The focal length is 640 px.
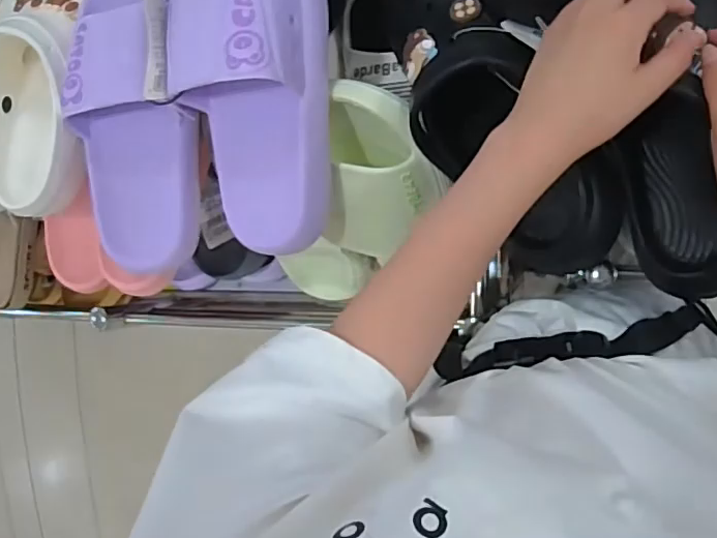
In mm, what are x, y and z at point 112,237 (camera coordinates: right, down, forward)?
(-197, -27, 483)

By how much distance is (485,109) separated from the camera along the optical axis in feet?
1.280

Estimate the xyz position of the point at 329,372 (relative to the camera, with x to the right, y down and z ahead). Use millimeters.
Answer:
(-15, 53, 325)

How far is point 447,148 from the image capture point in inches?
16.02

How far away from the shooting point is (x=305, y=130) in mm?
421

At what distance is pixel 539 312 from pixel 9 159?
1.530 feet

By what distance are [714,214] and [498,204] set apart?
163 mm

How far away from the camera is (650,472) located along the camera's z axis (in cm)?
25.1

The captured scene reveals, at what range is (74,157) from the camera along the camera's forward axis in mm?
493

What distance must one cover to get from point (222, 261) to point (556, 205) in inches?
14.75

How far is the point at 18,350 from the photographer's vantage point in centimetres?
167.0

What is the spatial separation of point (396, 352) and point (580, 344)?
12.9 centimetres

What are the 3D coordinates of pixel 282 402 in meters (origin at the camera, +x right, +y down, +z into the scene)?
(-0.038, 0.066, 0.310)

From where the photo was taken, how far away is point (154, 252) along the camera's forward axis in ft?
1.600

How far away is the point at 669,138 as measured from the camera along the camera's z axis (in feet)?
1.228

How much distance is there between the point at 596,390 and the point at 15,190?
0.487 meters

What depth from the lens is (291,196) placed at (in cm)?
44.4
